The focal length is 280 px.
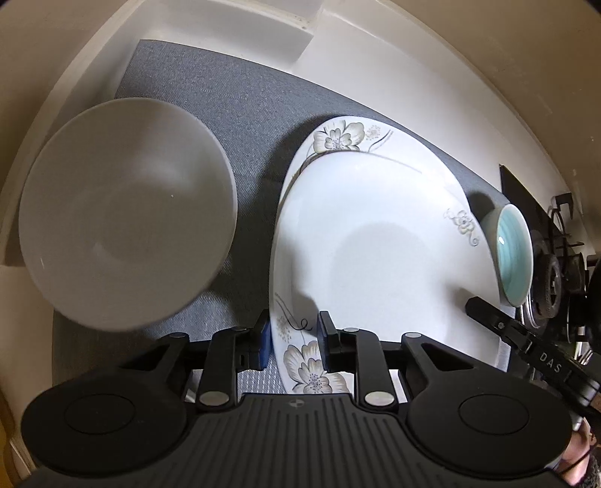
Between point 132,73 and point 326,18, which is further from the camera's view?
point 326,18

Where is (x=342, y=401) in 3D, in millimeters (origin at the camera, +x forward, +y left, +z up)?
(60, -11, -36)

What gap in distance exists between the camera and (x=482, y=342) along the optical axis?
20.5 cm

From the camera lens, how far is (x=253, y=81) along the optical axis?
0.642 feet

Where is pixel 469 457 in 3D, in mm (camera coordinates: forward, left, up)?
(35, -33, -40)

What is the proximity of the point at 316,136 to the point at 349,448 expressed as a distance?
184 mm

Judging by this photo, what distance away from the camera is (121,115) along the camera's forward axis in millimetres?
112

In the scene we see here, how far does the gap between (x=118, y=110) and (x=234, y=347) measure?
5.05 inches

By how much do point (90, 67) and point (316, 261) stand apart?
20.7 centimetres

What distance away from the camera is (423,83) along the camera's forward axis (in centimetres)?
30.1

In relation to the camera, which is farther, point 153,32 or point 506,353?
point 506,353

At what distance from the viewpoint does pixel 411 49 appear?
29.0 centimetres

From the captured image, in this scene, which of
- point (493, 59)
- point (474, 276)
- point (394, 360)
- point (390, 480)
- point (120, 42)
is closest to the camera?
point (390, 480)

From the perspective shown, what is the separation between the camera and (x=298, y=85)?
0.212m

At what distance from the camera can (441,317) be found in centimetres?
21.2

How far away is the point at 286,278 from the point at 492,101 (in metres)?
0.453

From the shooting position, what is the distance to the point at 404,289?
0.203 m

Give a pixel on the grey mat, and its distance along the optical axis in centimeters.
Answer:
(225,98), 18.5 centimeters

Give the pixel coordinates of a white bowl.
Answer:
[124, 240]
